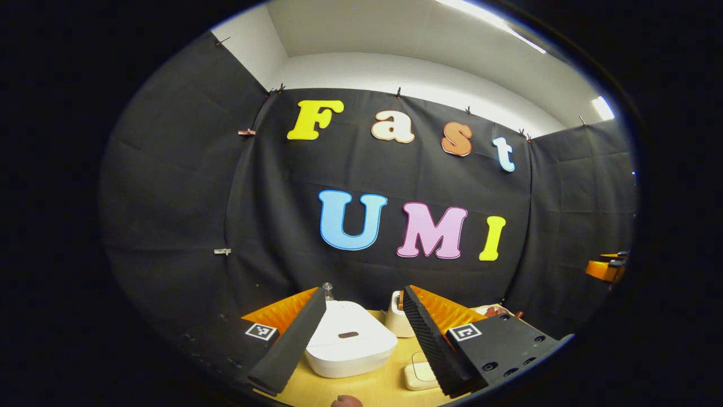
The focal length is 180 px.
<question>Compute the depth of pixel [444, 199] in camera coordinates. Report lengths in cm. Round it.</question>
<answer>86</answer>
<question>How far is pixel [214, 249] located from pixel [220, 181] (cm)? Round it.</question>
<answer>39</answer>
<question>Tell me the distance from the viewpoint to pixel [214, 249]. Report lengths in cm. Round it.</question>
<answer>66</answer>
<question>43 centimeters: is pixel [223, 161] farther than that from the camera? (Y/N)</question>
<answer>Y.</answer>
